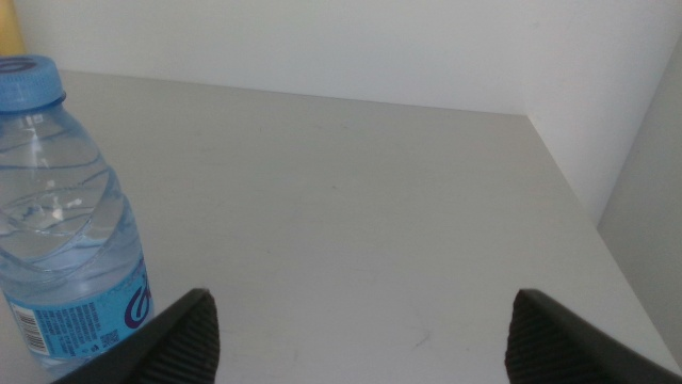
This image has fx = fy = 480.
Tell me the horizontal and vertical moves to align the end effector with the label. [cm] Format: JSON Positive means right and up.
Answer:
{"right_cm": -13.0, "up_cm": -6.6}
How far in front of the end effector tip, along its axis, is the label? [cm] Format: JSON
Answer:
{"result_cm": 8.8}
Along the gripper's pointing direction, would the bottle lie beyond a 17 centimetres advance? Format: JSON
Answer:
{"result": false}
